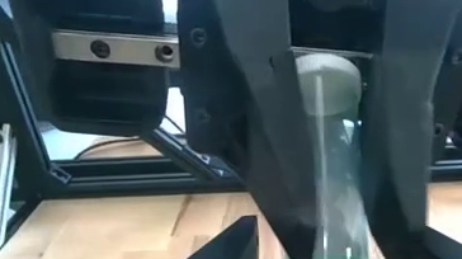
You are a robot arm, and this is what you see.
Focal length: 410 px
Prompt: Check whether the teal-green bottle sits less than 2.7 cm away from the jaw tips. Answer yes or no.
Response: yes

